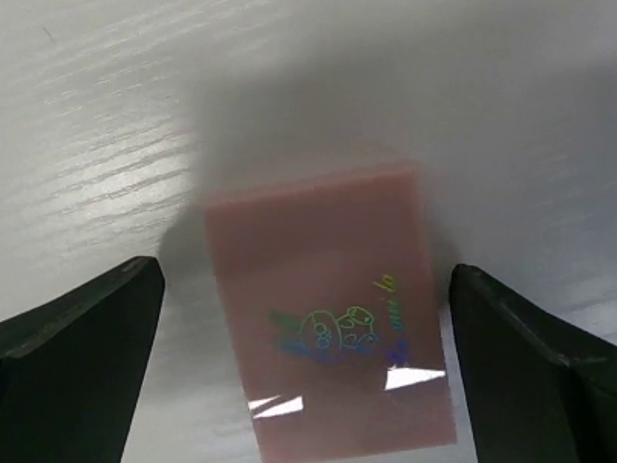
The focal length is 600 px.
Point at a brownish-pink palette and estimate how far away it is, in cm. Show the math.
Location: (320, 259)
Edge pixels: (231, 333), (436, 301)
Apparent size = sqrt((436 - 231)**2 + (333 - 301)**2) = 207 px
Real size ~ 4.8 cm
Depth = focal length * real size / apparent size = 600 * 4.8 / 207 = 13.9 cm
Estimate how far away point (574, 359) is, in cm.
8.6
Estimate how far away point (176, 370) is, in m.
0.162
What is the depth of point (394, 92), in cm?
14.0
